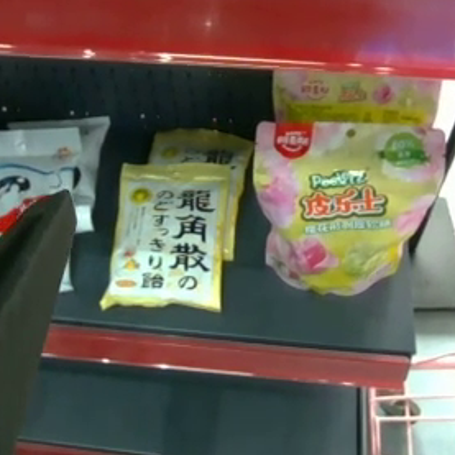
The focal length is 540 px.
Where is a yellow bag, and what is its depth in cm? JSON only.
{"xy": [165, 270], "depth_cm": 60.4}
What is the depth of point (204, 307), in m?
0.595
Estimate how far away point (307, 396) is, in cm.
94.5
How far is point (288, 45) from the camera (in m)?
0.239
